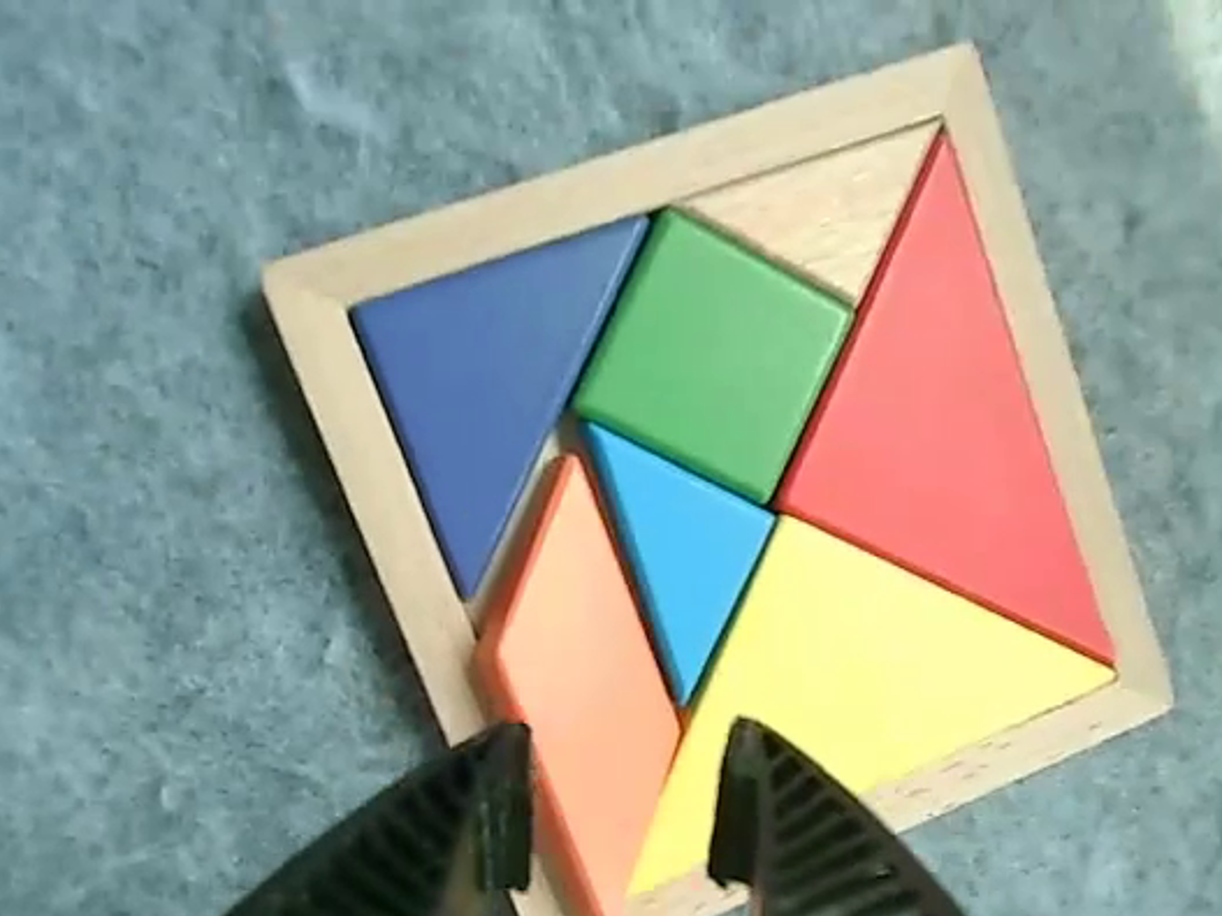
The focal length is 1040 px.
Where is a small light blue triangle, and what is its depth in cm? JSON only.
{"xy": [680, 546], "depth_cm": 16.6}
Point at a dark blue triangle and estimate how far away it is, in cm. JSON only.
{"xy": [488, 369], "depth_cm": 16.0}
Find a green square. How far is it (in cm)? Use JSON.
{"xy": [710, 349], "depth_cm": 16.6}
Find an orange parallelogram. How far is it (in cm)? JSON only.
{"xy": [580, 673], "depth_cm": 16.6}
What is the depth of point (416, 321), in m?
0.157
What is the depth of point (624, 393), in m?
0.163
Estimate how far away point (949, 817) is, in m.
0.189
